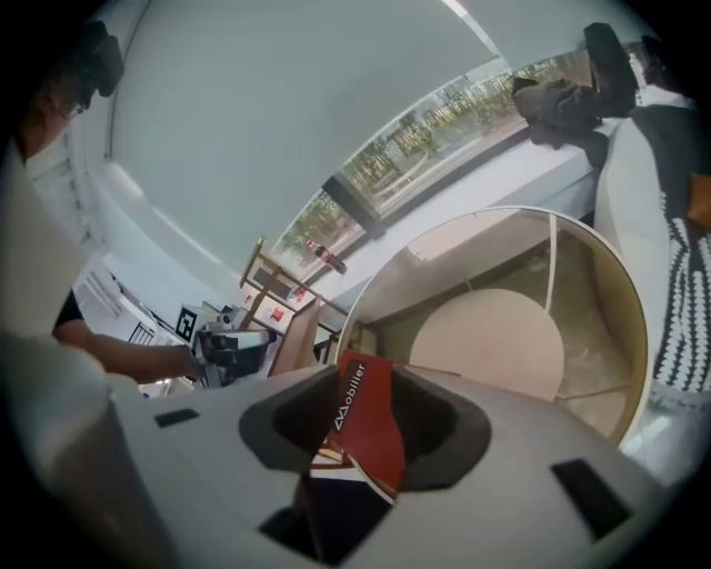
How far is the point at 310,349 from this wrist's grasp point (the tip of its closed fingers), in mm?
546

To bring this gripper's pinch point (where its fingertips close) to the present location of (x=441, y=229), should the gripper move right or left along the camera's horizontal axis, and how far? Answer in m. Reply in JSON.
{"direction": "right", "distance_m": 0.227}

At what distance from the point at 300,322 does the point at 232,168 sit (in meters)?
0.78

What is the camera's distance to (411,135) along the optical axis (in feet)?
1.87

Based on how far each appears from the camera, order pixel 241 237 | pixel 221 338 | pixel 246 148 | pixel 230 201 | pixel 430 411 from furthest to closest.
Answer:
1. pixel 241 237
2. pixel 230 201
3. pixel 246 148
4. pixel 221 338
5. pixel 430 411

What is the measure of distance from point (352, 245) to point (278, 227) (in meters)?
0.40

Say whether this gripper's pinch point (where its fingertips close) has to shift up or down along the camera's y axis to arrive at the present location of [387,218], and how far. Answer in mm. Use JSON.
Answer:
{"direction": "up", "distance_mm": 365}

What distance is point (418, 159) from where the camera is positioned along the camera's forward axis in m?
0.65

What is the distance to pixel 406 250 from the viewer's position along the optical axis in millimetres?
493

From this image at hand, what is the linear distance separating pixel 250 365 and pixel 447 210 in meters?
0.74

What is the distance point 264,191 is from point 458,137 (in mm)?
892

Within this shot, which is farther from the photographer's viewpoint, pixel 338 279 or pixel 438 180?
pixel 338 279

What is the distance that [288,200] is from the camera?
0.67m

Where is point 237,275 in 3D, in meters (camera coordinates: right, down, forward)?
(-0.878, -0.047, 1.031)

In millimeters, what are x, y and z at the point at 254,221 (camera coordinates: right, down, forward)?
(-546, -309, 752)

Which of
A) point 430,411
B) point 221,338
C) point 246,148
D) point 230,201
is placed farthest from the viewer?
point 230,201

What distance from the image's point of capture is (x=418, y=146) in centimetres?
60.2

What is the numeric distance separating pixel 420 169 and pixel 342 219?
47.8cm

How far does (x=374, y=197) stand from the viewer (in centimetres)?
80.3

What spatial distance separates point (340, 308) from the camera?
2.755 ft

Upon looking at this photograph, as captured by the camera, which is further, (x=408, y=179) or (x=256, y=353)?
(x=408, y=179)

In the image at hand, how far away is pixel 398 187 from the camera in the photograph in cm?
75.3

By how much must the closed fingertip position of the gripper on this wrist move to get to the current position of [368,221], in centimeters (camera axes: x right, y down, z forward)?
(4.0, -33.8, 66.4)

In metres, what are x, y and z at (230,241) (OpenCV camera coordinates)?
(-0.792, -0.243, 0.854)

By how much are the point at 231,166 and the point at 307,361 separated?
0.89 m

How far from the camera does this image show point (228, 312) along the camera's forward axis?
88.7 centimetres

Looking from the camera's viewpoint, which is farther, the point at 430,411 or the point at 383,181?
the point at 383,181
